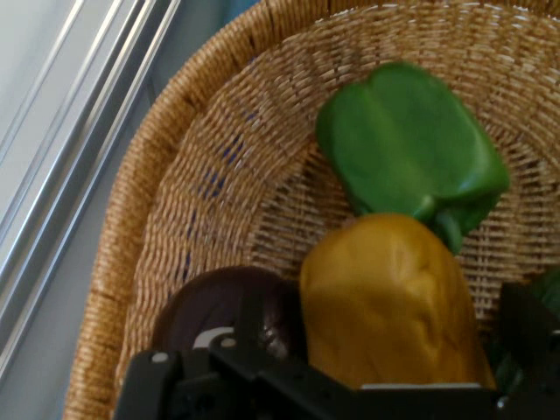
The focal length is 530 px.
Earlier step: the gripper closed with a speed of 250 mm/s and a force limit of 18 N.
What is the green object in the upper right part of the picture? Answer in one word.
Pepper
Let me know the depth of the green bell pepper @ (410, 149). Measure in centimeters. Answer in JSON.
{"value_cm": 22.3}
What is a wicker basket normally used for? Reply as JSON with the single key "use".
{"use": "holding and carrying items"}
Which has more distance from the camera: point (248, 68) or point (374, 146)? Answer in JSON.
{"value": "point (248, 68)"}
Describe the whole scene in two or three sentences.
A round, woven tan basket holds several vegetable-like items, including a green bell pepper, a yellow-brown lumpy item and a shiny dark purple one. Black gripper parts reach in along the bottom edge of the view. Metallic rails and a pale surface are visible at the upper left, outside the basket.
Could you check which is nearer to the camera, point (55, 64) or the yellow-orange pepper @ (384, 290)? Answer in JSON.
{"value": "yellow-orange pepper @ (384, 290)"}
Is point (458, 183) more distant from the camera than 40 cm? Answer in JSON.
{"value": false}
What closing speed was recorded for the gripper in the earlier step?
250 mm/s
